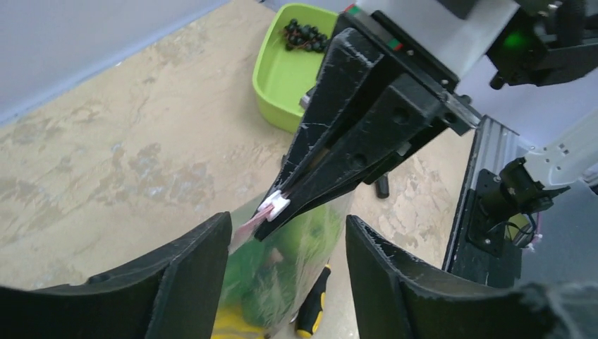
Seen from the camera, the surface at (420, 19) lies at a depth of 0.127 m.
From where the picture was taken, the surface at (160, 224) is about 0.437 m away.
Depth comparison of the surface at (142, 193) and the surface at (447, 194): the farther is the surface at (447, 194).
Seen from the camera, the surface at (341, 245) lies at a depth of 0.493 m.
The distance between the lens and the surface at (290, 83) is 0.665 m.
